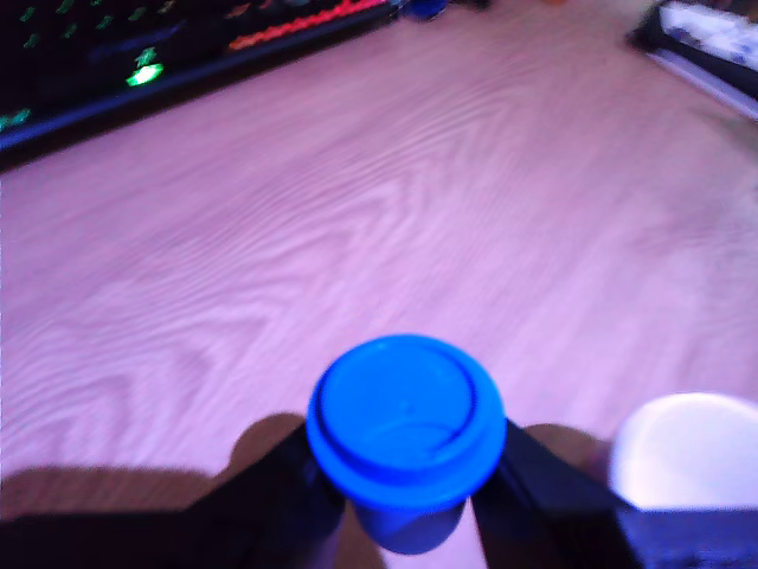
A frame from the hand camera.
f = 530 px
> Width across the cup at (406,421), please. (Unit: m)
0.03 m
